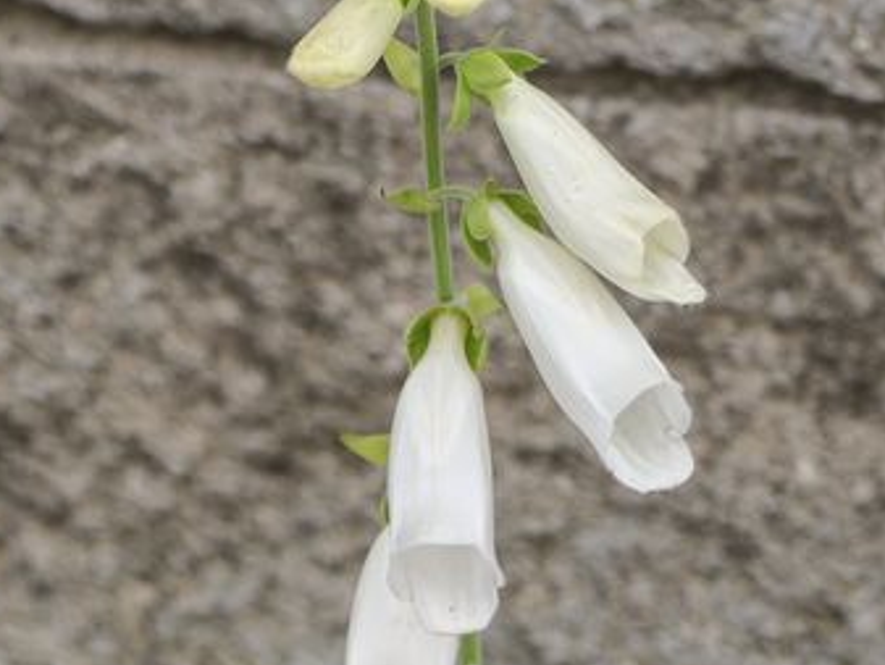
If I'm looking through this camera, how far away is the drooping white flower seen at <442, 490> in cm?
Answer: 63.0
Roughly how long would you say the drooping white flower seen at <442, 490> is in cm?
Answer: 4.9
